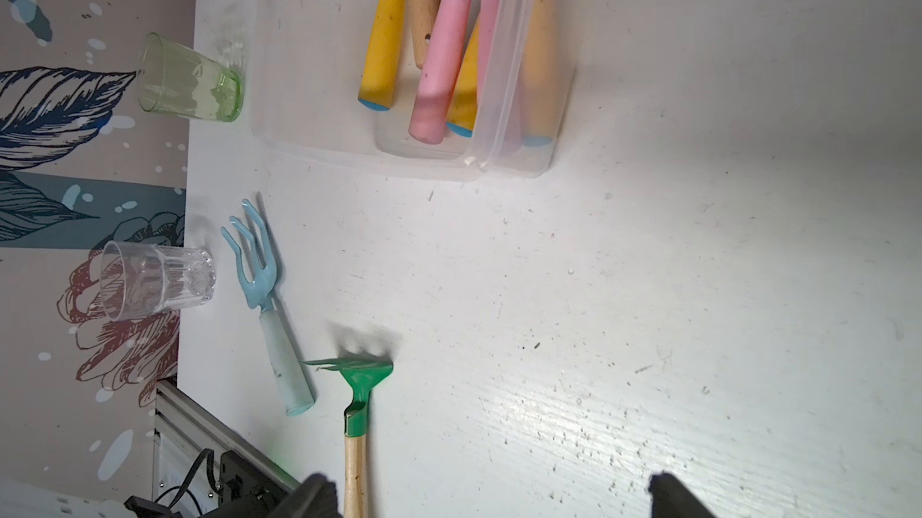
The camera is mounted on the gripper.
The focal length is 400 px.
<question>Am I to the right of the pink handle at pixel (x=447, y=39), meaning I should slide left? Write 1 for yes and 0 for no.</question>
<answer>1</answer>
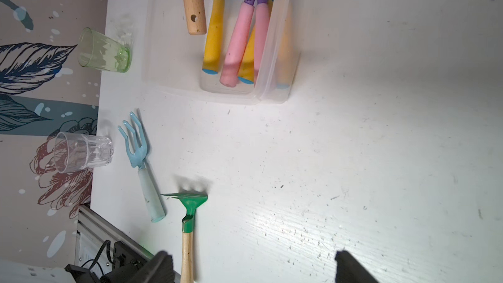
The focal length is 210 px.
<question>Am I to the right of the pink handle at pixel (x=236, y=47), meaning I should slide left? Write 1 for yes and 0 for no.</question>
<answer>1</answer>
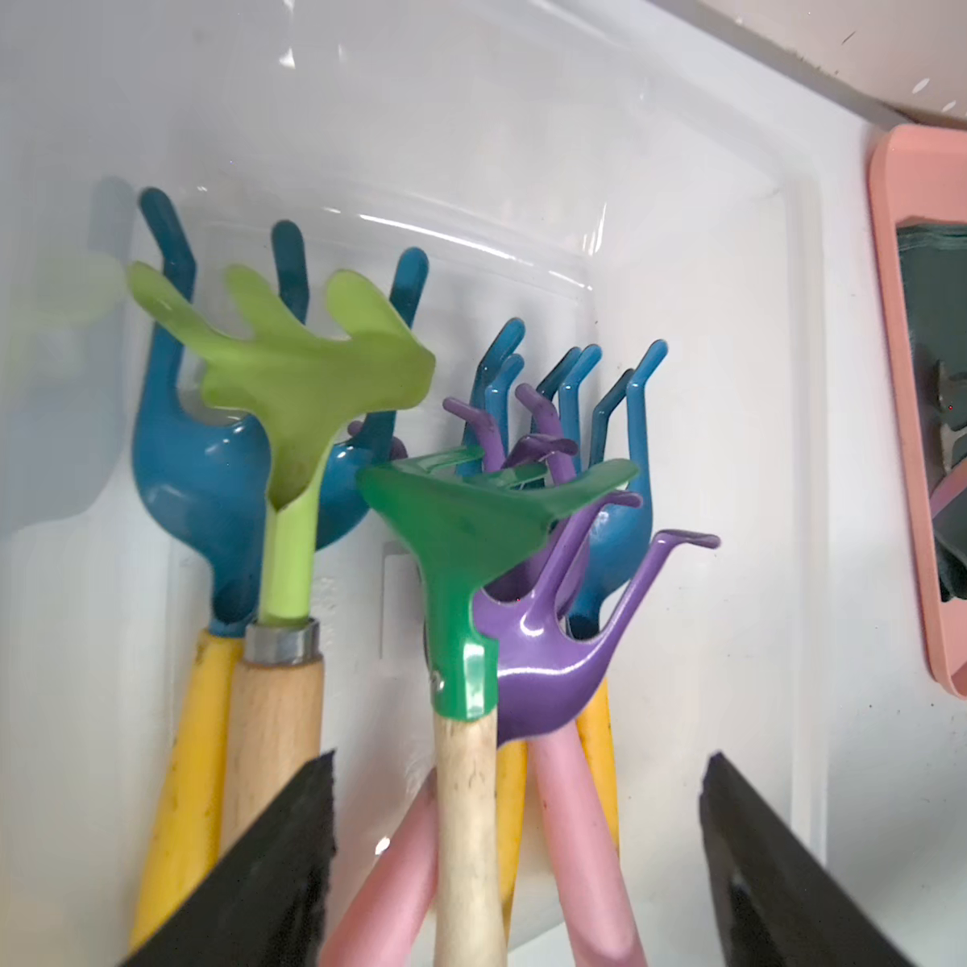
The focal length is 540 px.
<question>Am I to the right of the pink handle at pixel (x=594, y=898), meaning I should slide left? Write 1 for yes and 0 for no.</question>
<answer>0</answer>
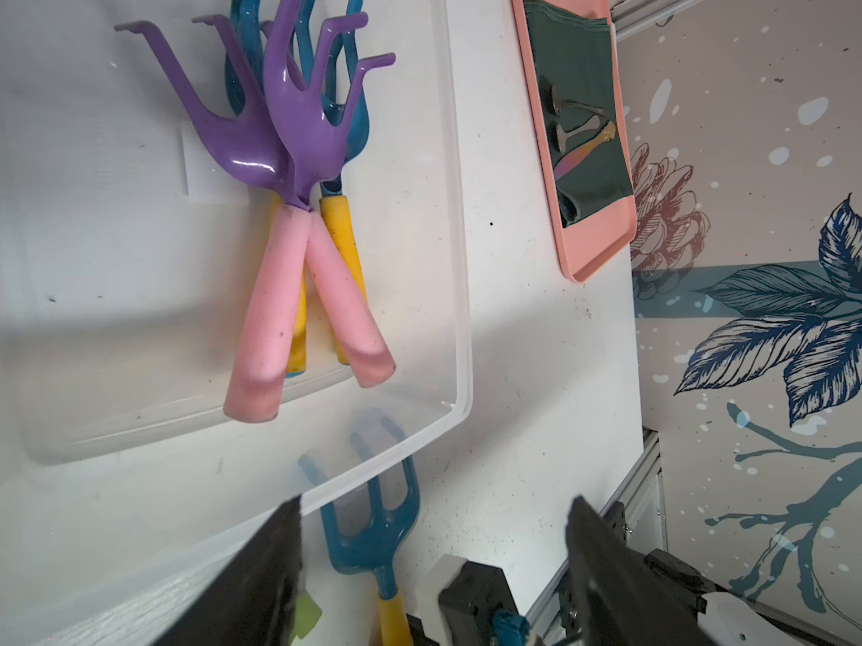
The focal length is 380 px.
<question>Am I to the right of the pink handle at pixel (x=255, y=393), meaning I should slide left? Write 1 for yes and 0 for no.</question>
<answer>1</answer>
